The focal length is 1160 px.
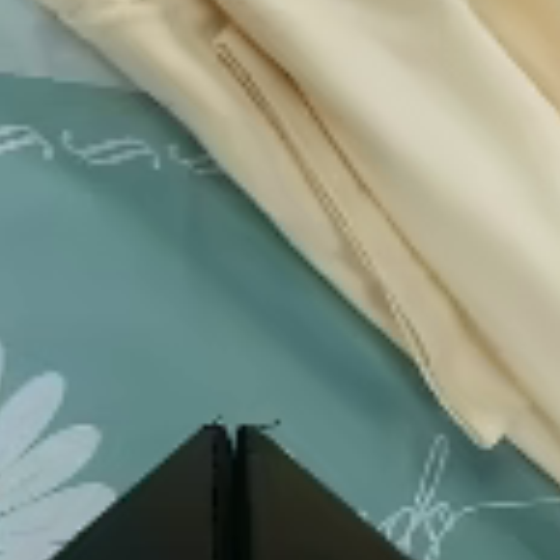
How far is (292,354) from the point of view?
379 mm

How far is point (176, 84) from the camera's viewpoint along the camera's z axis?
1.164 ft

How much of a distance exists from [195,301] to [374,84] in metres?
0.09

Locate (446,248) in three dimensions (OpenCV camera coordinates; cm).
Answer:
(5.3, -1.0, 36.9)

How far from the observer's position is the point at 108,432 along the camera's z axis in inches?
13.51

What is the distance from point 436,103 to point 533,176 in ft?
0.13

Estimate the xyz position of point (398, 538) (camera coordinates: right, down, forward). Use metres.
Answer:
(0.041, 0.089, 0.399)

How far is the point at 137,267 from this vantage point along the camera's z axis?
0.35 meters

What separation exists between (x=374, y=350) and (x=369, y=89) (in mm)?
93

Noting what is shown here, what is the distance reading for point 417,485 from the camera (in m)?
0.40

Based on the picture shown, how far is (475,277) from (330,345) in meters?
0.05

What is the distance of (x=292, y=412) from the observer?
37.8 cm

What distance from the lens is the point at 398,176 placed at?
0.36 metres

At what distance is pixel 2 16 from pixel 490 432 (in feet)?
0.68

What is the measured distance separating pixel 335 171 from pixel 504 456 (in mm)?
132

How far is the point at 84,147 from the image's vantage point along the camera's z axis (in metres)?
0.34

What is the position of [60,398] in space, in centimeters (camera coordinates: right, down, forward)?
(-6.4, 3.4, 33.5)

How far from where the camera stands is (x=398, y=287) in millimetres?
379
